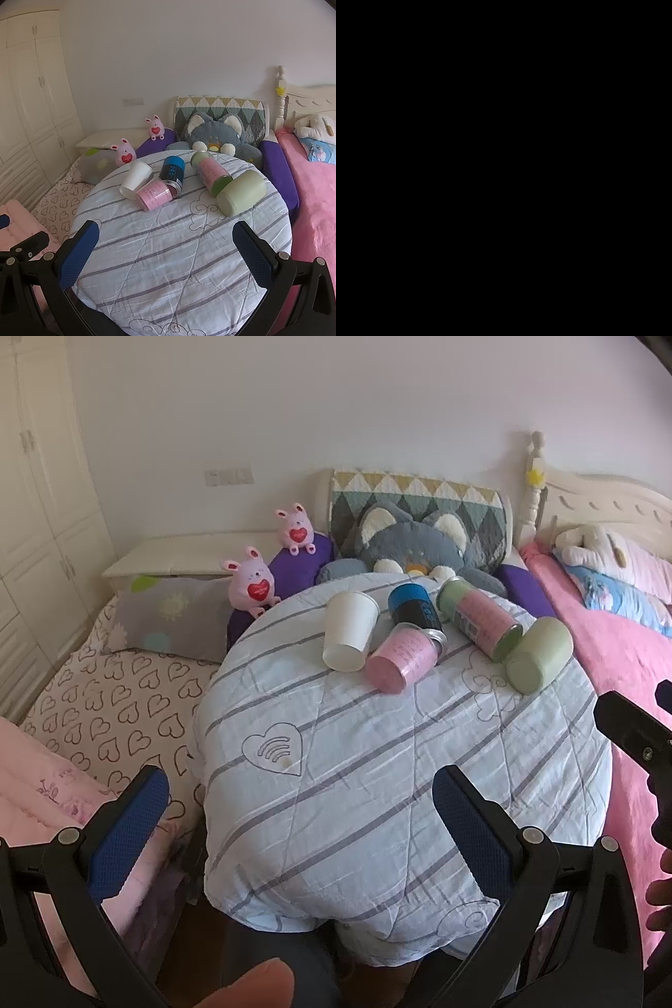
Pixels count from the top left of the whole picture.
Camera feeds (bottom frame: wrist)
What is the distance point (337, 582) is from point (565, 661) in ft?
1.322

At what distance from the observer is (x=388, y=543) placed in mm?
975

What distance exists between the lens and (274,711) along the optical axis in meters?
0.353

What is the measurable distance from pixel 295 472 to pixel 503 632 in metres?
1.204

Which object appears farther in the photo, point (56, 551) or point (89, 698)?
point (56, 551)

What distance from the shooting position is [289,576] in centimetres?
87.7

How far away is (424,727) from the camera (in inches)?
13.52

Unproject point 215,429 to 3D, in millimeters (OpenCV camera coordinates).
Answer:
(-501, -1106, 1053)

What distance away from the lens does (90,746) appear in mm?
766

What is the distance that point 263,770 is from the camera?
0.300 m

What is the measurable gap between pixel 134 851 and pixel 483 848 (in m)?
0.102

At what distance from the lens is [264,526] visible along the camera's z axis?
55.07 inches

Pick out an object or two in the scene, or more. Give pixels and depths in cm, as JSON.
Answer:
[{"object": "pink-and-green tumbler", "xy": [481, 618], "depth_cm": 40.6}, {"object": "striped quilt", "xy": [358, 776], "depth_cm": 30.0}, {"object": "heart-print mattress", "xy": [114, 698], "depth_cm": 90.7}, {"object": "white paper cup", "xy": [349, 638], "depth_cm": 36.9}, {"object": "blue-black can", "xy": [414, 605], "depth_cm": 40.7}, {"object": "pale green cup", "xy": [538, 654], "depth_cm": 34.6}]

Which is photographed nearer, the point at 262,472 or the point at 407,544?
the point at 407,544

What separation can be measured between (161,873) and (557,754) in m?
0.711

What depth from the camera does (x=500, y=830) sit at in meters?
0.072

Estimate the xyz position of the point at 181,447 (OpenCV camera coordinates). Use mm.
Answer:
(-702, -1097, 1123)

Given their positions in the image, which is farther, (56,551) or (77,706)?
(56,551)
